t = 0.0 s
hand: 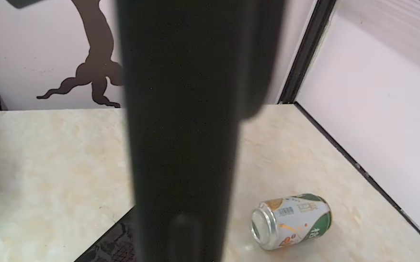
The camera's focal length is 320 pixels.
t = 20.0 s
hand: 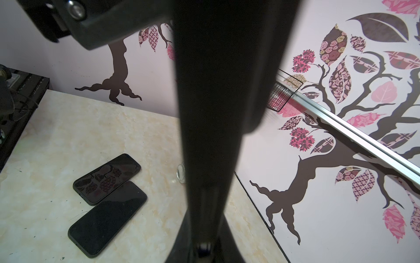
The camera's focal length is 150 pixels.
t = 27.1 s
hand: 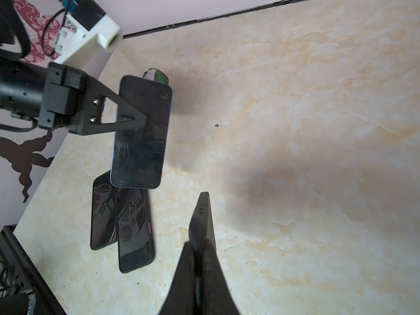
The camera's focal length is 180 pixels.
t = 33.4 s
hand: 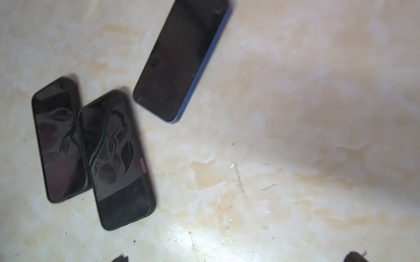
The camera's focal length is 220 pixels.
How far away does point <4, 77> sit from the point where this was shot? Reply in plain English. Seen from the camera, point <4, 77> lies at a depth of 39.4 centimetres.
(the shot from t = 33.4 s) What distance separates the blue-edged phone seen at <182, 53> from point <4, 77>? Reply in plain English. From the blue-edged phone seen at <182, 53> to point <4, 77> it is 32.0 centimetres.
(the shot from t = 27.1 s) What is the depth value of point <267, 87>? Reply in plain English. Relative to the camera, point <267, 87> sits at a depth of 33.1 centimetres.
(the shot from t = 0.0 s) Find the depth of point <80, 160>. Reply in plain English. The distance between the camera and point <80, 160> comes out to 54.2 centimetres.
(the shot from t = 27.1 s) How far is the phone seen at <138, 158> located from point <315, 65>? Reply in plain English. distance from the phone seen at <138, 158> to point <315, 65> is roughly 32.6 centimetres
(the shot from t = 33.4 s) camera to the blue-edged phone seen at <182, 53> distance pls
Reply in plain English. The image puts the blue-edged phone seen at <182, 53> at a depth of 26.1 centimetres.
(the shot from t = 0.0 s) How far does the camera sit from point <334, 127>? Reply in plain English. The camera sees point <334, 127> at a depth of 82.8 centimetres.
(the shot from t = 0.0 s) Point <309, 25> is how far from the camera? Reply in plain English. Measured from the camera, point <309, 25> is 84.8 centimetres away.
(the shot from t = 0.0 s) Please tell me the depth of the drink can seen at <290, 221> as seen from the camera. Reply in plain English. The drink can seen at <290, 221> lies at roughly 46.7 centimetres from the camera.
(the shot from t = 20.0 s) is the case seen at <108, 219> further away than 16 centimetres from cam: yes
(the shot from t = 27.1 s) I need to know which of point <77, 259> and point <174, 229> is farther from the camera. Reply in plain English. Given point <77, 259> and point <174, 229>, the farther one from the lens is point <77, 259>.
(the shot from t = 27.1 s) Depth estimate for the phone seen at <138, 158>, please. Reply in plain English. The image puts the phone seen at <138, 158> at a depth of 25.0 centimetres.
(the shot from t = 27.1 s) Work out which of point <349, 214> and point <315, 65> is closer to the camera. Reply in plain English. Comparing how far point <349, 214> and point <315, 65> are from the camera, the nearer is point <349, 214>.
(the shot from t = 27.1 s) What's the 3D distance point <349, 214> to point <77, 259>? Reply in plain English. Point <349, 214> and point <77, 259> sit about 49.2 centimetres from each other.
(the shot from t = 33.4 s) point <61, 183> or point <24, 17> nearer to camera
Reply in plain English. When point <61, 183> and point <24, 17> are compared by distance to the camera, the closer is point <61, 183>.
